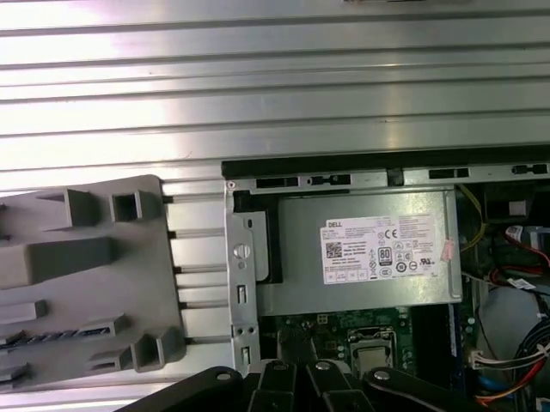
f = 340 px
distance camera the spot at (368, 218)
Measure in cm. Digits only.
22.5
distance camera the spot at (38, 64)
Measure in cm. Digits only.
38.2
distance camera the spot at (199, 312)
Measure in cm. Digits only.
37.6
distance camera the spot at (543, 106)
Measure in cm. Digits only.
38.8
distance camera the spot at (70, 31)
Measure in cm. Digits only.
38.3
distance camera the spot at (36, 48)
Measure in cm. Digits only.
38.2
